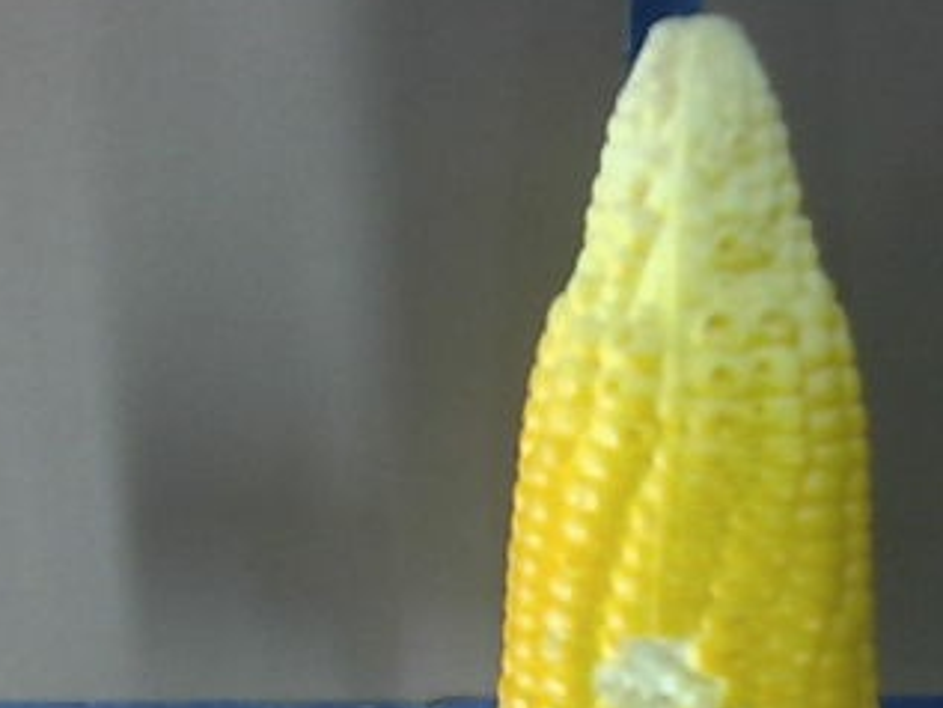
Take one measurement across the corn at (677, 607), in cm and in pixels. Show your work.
True size ≈ 4.3 cm
Edge pixels: (504, 602), (873, 613)
Size in pixels = √((873 - 504)² + (613 - 602)²) = 369 px
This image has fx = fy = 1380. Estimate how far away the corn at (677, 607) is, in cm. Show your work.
Distance = focal length × true size / size in pixels = 1380 × 4.3 / 369 = 16.1 cm
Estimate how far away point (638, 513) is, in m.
0.148
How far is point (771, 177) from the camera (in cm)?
15.0
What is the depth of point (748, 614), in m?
0.148
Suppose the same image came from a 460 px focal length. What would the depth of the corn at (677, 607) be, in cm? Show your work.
Distance = focal length × true size / size in pixels = 460 × 4.3 / 369 = 5.4 cm
